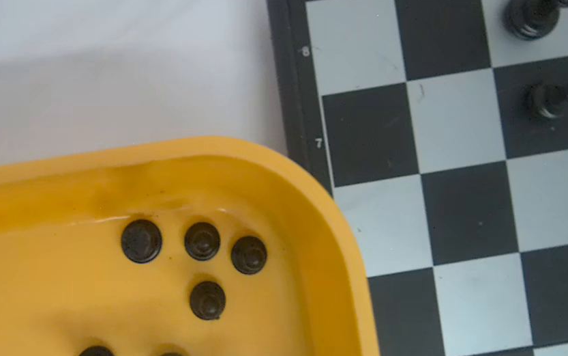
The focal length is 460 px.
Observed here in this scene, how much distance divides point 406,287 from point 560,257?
0.211ft

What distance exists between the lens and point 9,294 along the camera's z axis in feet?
0.586

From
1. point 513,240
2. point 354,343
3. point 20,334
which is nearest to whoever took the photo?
point 354,343

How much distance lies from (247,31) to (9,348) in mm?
169

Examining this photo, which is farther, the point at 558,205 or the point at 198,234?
the point at 558,205

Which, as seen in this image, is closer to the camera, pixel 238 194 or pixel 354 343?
pixel 354 343

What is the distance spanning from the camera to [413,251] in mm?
198

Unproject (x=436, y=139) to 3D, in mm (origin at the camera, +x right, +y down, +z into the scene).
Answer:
(59, -13, 204)

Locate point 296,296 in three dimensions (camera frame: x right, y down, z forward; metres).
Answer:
(0.004, 0.047, 0.195)

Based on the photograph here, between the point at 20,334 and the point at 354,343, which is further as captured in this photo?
the point at 20,334

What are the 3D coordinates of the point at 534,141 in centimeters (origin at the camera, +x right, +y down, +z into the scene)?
(9.9, -1.2, 21.2)

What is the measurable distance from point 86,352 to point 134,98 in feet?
0.348

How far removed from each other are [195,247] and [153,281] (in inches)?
0.92

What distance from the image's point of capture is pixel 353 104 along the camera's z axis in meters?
0.199

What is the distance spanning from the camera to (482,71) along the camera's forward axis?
211mm

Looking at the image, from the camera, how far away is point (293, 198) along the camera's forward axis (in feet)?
0.502

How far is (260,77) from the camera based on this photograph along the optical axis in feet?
0.697

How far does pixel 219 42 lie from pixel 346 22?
0.055 metres

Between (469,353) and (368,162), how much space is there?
0.083 metres

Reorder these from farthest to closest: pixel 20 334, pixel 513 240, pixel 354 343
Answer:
pixel 513 240, pixel 20 334, pixel 354 343

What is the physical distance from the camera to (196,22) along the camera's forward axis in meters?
0.209

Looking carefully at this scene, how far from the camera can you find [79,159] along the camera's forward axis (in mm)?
131

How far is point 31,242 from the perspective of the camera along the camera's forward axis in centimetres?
18.2
